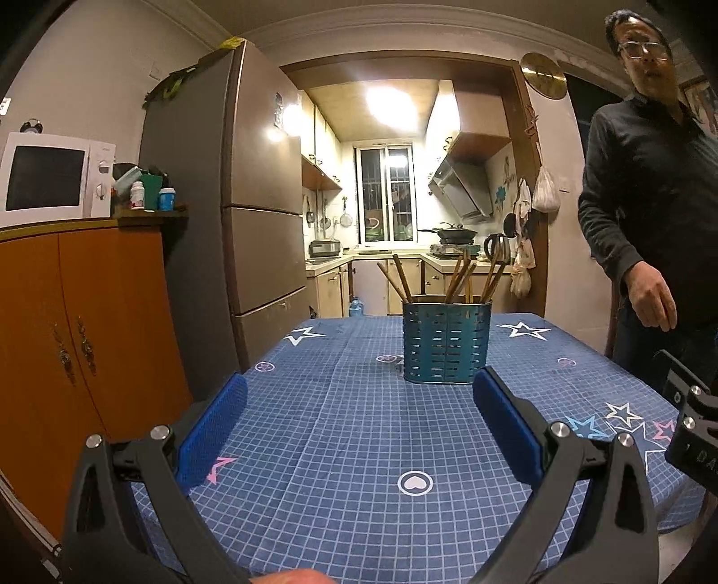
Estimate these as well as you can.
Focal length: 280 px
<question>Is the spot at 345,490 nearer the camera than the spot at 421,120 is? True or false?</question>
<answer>true</answer>
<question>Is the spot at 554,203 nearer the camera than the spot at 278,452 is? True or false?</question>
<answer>false</answer>
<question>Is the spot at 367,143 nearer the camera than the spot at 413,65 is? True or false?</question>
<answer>false</answer>
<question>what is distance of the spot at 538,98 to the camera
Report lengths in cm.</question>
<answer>Estimated at 106.3 centimeters.</answer>
